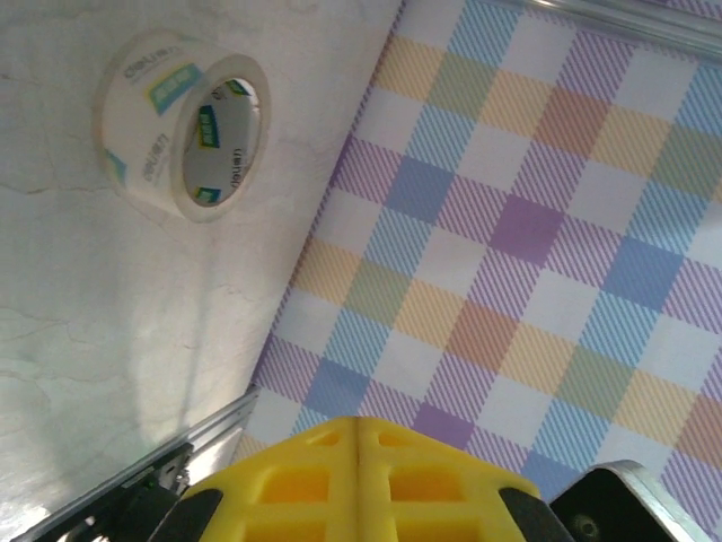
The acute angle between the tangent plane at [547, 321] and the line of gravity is 1°.
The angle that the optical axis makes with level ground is 9°.
